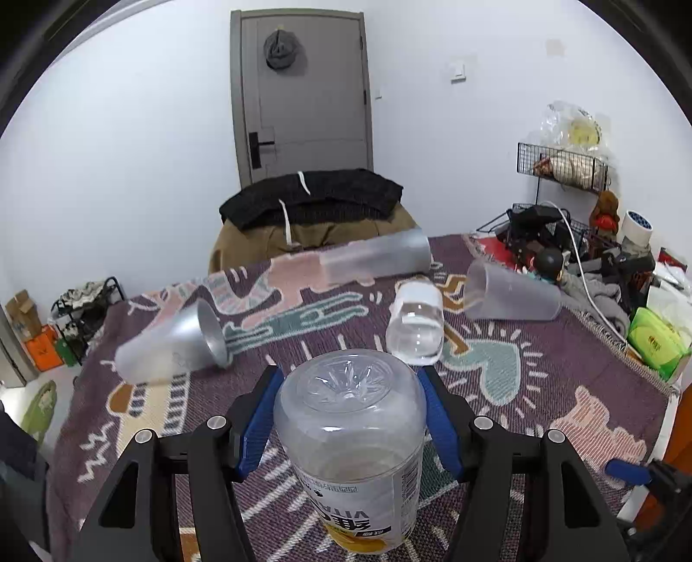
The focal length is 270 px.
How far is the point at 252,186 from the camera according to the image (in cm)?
63.2

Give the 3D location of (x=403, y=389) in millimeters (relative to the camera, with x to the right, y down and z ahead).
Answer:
(20, 32, 91)

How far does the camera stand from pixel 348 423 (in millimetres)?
79

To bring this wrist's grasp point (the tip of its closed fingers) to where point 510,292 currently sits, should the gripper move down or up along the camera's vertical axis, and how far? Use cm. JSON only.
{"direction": "up", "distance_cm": 4.6}

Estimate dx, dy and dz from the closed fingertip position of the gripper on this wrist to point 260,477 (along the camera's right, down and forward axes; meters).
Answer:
(-0.076, 0.117, 0.052)

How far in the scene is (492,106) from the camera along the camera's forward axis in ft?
2.227

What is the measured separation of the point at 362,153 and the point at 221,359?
5.545ft

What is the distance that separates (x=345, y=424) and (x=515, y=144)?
1013mm

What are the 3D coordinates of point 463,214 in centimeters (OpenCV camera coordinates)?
(50.8, -38.0, 105.8)

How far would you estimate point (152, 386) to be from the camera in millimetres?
263

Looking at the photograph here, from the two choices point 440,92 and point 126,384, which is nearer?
point 126,384

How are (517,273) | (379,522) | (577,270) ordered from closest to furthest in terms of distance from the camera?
(379,522), (517,273), (577,270)

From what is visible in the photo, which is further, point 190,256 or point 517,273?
point 190,256

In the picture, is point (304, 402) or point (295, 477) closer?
point (304, 402)

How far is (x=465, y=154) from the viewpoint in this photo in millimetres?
912

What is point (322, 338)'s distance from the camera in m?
0.338

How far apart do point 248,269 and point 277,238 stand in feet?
0.726

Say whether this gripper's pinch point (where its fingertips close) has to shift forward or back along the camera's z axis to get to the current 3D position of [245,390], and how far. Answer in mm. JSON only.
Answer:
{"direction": "forward", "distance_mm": 137}

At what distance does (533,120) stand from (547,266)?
0.618 m

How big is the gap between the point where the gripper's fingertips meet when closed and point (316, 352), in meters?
0.193

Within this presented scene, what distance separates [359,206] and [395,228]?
10.7 cm

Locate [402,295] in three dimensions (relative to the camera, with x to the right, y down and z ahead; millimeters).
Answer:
(64, -6, 308)

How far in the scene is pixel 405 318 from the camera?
0.268 m

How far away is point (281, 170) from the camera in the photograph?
1.460m

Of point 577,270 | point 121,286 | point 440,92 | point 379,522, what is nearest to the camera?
point 379,522

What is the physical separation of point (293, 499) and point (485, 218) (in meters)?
1.099

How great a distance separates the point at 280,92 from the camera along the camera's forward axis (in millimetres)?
1189
